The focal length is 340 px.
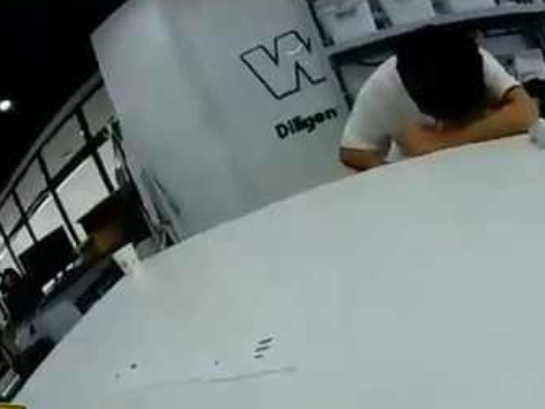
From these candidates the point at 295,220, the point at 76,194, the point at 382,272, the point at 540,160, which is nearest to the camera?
the point at 382,272

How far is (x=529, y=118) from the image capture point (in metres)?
0.618

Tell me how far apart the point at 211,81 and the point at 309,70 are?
0.763 meters

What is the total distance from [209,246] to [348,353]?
0.611 m

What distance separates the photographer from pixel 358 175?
0.832 m

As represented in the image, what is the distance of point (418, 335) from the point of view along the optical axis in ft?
0.710

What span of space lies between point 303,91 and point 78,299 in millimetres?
2098

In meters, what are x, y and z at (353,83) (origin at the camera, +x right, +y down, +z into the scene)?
(0.522, -0.882, 2.288)

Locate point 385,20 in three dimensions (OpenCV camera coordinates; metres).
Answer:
(0.559, -1.092, 1.687)

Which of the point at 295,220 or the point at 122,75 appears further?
the point at 122,75

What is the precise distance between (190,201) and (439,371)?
2.547 metres

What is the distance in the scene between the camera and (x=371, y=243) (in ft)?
1.344

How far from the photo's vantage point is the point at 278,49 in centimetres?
241.2

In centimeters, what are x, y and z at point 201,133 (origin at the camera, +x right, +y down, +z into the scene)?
(-54.1, -54.3, 249.9)

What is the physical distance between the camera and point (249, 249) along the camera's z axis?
0.621m

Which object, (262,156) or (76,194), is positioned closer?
(262,156)

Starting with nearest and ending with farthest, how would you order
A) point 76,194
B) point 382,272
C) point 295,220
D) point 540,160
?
point 382,272 → point 540,160 → point 295,220 → point 76,194

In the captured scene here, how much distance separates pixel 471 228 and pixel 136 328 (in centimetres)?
51.6

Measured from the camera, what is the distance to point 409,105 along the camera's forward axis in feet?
2.772

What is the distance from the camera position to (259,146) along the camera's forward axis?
262.6 cm

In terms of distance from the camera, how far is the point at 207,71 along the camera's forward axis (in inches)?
100.07

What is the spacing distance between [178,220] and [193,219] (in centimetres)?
12.7

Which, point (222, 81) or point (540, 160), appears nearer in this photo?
point (540, 160)
